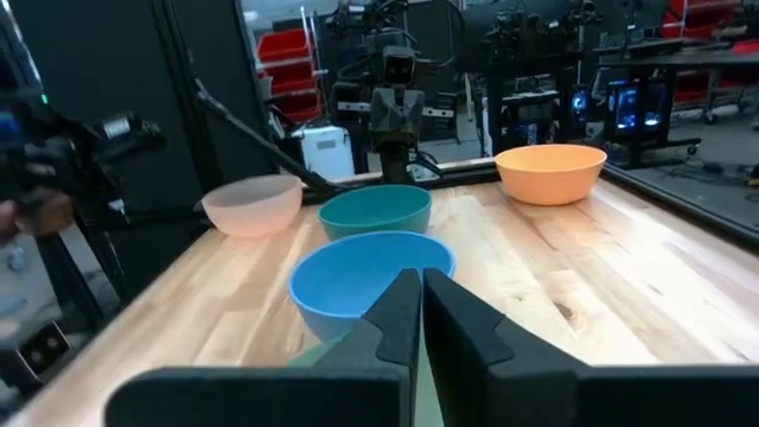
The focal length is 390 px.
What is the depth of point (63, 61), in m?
1.071
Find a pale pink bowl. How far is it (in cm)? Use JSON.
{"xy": [252, 206], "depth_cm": 61.5}
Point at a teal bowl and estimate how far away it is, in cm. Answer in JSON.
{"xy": [381, 208], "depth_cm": 57.0}
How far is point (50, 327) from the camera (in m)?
0.374
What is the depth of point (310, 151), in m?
2.146
